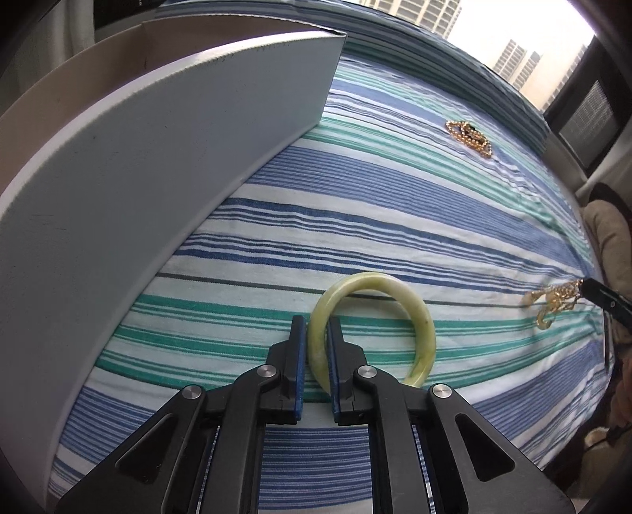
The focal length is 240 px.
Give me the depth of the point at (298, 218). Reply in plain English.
About 157 mm.
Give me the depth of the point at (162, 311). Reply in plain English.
About 113 mm.
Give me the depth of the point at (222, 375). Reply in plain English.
About 108 mm.
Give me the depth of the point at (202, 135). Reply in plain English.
About 95 mm.
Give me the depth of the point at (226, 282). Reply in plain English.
About 129 mm.
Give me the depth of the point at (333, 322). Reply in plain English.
About 116 mm.
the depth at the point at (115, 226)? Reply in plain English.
That's 75 mm.
